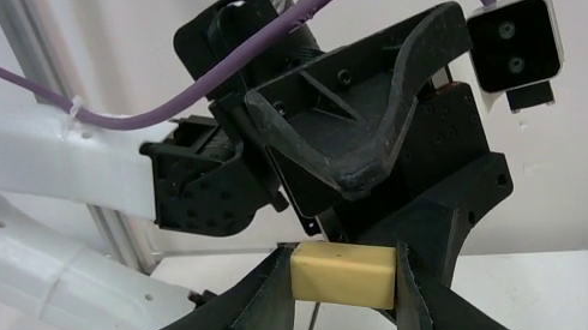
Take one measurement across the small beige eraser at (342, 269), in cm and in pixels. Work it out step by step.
True size ~ 1.7 cm
Endpoints: (340, 303), (345, 244)
Size in pixels = sqrt((345 - 340)**2 + (303 - 244)**2) = 59 px
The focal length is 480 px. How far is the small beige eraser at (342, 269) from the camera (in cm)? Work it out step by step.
Distance from the camera = focal length * true size / size in pixels = 480 * 1.7 / 59 = 13.8 cm
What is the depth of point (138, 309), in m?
0.364
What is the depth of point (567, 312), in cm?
53.9
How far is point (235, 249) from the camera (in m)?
0.765
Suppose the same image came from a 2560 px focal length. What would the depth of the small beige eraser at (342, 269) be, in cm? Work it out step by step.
Distance from the camera = focal length * true size / size in pixels = 2560 * 1.7 / 59 = 73.8 cm
